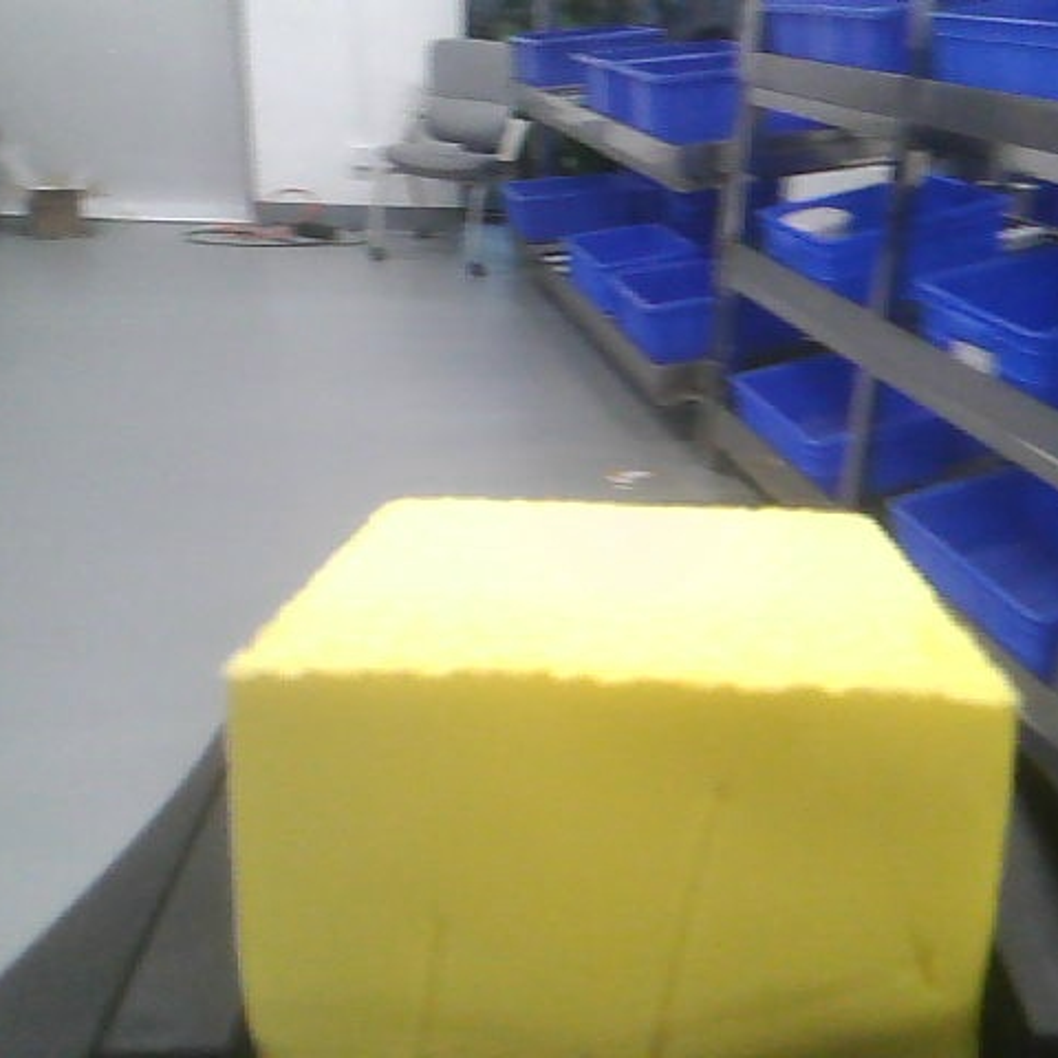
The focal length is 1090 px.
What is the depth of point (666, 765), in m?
0.07
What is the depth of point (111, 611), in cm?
195.0
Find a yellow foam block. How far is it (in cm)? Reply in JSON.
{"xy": [616, 772], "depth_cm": 7.2}
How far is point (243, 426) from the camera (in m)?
2.75
